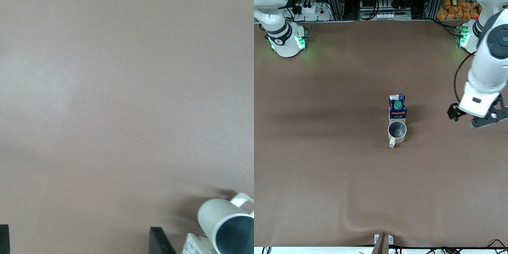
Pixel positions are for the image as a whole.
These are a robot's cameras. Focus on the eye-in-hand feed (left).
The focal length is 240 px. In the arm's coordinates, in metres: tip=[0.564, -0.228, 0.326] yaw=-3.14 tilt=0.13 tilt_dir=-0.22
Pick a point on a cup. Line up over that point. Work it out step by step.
Cup: at (233, 231)
Spot straight below the gripper: (110, 170)
Offset right in the picture ≈ 0.234 m
Offset up in the picture ≈ -0.111 m
Picture right, in the arm's axes = (cos(yaw), sin(yaw)) = (cos(-3.14), sin(-3.14)) = (-1.000, -0.002)
Picture up, in the arm's axes = (-sin(yaw), cos(yaw)) = (0.002, -1.000)
Move = offset right · picture right + offset up · picture up = 0.234 · (-1.000, -0.002) + (-0.111) · (0.002, -1.000) = (-0.234, 0.111) m
Goal = tip + move = (0.564, -0.228) + (-0.234, 0.111) = (0.330, -0.117) m
Length of the move = √((-0.234)² + 0.111²) = 0.259 m
Lined up before the move (within 0.02 m)? 0.259 ≥ 0.02, so no
